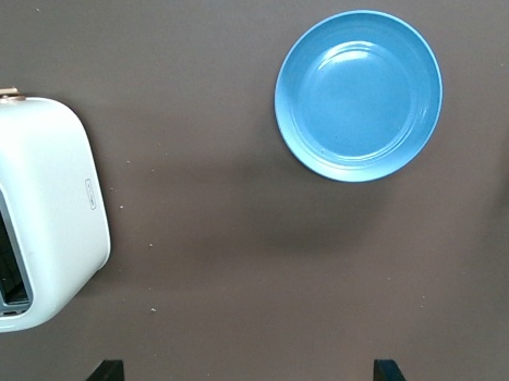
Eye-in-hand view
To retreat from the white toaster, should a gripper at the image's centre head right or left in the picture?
Right
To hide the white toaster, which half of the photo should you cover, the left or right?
Left
